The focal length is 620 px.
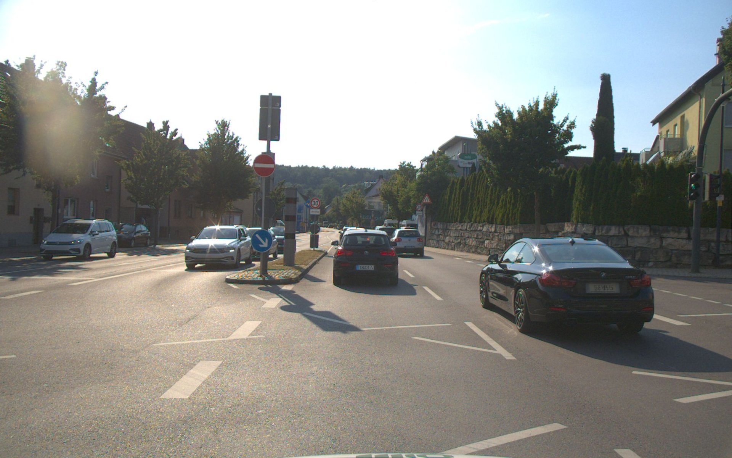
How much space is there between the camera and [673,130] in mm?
46292

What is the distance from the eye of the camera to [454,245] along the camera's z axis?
142 ft

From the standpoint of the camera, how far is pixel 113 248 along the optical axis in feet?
94.7

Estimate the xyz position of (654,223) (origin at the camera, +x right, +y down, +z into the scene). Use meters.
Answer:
(11.39, -0.07, 24.79)

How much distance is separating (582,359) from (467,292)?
7.20 meters

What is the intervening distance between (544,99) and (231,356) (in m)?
26.7

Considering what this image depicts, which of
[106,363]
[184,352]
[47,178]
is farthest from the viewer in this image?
[47,178]

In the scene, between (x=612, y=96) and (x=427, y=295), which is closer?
(x=427, y=295)

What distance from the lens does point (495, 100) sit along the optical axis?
30442mm

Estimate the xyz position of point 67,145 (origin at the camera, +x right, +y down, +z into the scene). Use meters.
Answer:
(-14.49, -3.63, 29.32)

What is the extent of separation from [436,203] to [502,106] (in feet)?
73.2

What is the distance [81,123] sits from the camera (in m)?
29.0

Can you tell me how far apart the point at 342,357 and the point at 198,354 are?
1713mm

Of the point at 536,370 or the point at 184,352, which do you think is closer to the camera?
the point at 536,370

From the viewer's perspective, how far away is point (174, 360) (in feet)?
22.9

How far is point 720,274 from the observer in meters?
20.1

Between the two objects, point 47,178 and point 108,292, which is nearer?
point 108,292

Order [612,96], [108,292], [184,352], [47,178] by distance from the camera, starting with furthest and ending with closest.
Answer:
[612,96], [47,178], [108,292], [184,352]

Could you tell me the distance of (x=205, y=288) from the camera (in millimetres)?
14960

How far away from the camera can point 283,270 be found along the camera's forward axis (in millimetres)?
19256

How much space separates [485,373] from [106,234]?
25.4 meters

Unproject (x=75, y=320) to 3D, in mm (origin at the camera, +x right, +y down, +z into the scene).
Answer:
(-4777, 1461, 9926)

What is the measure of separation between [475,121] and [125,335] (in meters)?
25.2
